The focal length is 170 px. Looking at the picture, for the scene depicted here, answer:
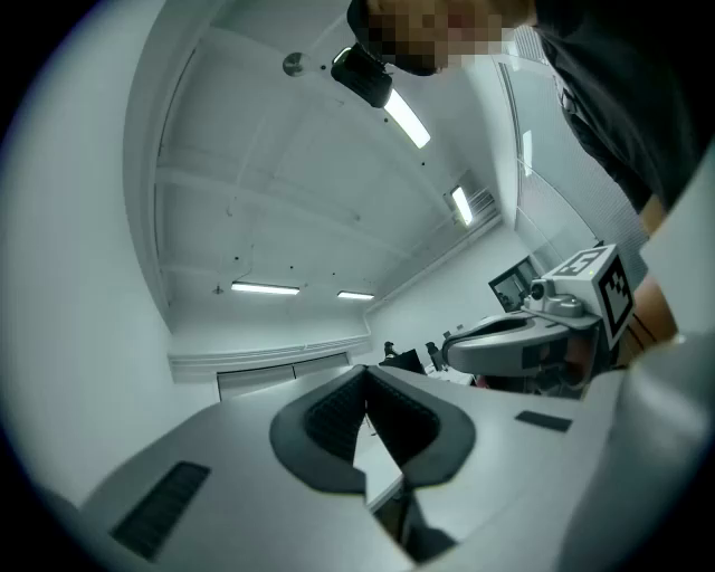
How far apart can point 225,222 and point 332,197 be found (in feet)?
5.14

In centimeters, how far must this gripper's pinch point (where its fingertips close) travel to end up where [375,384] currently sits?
1.8

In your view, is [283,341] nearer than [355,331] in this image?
Yes

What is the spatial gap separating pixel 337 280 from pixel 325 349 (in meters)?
1.68

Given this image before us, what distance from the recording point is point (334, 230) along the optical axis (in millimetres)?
2842

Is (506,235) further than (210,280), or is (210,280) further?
(506,235)

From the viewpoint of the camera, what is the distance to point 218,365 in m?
2.45

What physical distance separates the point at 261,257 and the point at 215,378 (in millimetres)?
2536

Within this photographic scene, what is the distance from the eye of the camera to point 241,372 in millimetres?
2842

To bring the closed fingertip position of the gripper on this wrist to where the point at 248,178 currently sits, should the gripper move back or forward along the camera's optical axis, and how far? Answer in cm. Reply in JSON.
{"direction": "forward", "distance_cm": 147.9}

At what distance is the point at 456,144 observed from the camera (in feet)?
6.87

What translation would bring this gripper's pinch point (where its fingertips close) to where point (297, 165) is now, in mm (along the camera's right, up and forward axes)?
(-766, 1502, 1625)

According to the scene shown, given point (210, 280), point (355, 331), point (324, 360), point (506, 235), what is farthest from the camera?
point (355, 331)

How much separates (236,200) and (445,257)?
412.2 cm

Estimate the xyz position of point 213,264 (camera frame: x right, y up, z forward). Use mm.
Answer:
(-2426, 340, 2275)

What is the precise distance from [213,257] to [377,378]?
10.459 feet

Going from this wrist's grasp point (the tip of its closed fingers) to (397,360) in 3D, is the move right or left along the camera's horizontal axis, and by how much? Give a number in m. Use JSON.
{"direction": "right", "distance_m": 0.308}

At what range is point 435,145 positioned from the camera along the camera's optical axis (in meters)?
2.05

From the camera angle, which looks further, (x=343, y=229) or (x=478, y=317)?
(x=478, y=317)

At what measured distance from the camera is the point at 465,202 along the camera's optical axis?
224.3cm

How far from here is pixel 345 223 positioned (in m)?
2.70

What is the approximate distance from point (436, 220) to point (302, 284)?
11.359 feet

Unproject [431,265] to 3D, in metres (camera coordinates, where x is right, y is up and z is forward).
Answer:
(1.728, 0.466, 3.863)

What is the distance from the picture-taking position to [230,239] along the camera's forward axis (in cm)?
211.5

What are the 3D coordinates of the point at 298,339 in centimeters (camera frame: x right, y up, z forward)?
(-140.9, -125.8, 365.5)

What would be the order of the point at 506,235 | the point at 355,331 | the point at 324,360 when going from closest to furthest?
1. the point at 506,235
2. the point at 324,360
3. the point at 355,331

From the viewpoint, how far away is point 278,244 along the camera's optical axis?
2599mm
